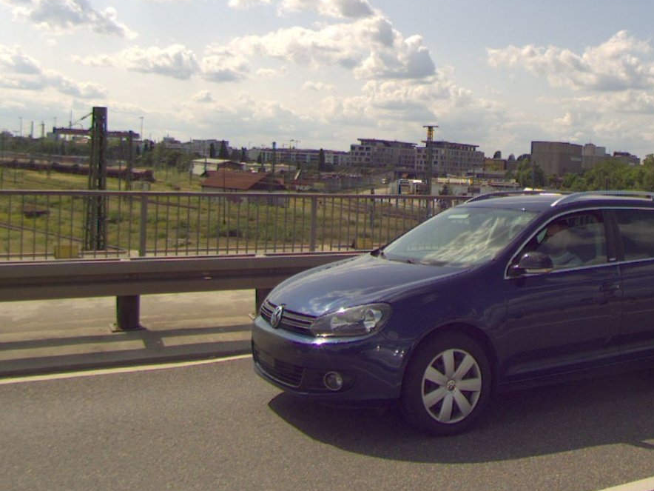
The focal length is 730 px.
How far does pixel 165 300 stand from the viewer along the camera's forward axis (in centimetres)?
795

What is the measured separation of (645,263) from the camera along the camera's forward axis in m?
5.30

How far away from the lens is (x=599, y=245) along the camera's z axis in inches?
220

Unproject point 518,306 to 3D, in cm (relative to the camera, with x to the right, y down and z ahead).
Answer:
(124, 38, 463)

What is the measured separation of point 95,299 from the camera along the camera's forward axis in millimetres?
7838

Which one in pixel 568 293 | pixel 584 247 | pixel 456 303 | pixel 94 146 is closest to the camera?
pixel 456 303

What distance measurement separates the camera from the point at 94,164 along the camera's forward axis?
26.3 metres

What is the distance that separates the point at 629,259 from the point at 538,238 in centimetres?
87

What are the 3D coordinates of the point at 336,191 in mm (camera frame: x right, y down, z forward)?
(164, -767, 10694)

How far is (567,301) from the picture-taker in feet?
15.9

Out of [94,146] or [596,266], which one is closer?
[596,266]

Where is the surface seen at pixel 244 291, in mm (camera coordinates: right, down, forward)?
(-906, 487, 8428)

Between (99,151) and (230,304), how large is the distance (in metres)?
19.8

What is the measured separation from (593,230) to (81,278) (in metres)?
4.38

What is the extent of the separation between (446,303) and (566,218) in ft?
4.37

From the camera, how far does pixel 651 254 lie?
5.47 metres

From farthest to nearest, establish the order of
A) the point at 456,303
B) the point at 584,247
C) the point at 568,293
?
the point at 584,247 → the point at 568,293 → the point at 456,303

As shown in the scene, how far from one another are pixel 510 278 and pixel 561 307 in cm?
39

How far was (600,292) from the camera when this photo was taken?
5039 millimetres

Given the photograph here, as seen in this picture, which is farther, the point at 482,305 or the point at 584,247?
the point at 584,247

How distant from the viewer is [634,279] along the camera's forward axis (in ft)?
16.7

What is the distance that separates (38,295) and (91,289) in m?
0.66
